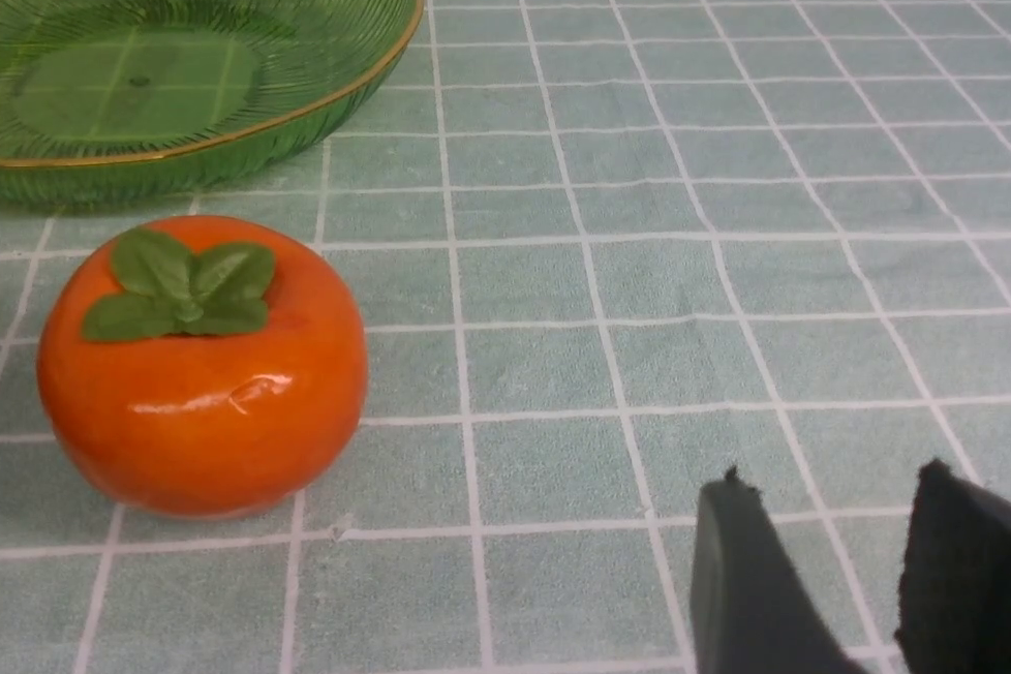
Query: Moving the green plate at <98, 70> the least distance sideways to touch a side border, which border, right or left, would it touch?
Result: left
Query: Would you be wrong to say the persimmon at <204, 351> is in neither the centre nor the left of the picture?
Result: yes
